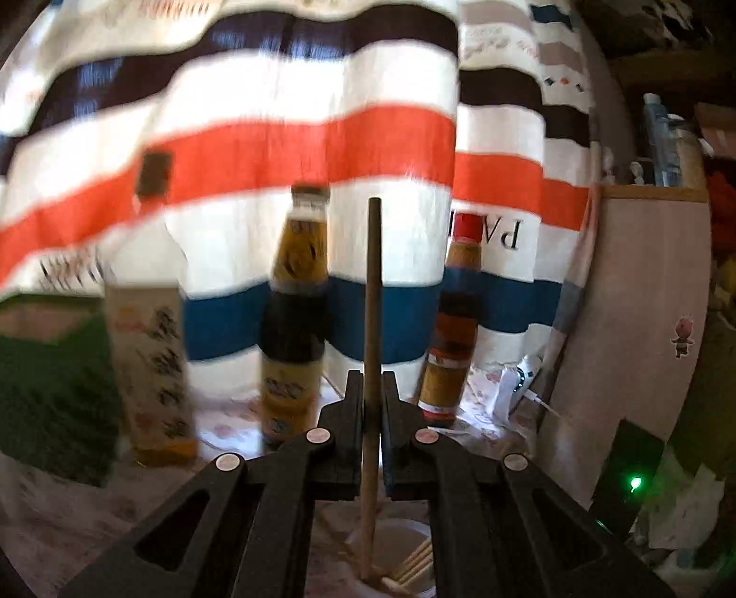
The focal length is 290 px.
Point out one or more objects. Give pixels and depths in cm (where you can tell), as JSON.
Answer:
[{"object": "white cup", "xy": [407, 532], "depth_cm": 21.7}, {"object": "upright chopstick", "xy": [372, 319]}]

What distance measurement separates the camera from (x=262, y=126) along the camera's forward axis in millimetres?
200

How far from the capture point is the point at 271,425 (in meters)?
0.245

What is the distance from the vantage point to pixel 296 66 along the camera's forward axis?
193mm

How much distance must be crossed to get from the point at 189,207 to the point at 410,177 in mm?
174

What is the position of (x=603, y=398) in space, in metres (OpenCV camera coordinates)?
(0.306, 0.128, 0.269)

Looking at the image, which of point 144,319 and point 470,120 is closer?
point 144,319

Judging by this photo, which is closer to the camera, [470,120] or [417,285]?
[417,285]

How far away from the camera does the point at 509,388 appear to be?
356mm

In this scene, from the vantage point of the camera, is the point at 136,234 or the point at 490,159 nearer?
the point at 136,234

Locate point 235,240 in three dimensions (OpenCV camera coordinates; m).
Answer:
(-0.109, -0.049, 0.219)

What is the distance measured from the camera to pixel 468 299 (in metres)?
0.320

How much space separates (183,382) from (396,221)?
0.676ft

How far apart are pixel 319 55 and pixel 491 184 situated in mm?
232

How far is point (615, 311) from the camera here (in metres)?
0.270

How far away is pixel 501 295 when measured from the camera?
1.023 feet

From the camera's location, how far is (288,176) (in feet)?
0.738

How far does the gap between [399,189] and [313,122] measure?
0.105 metres
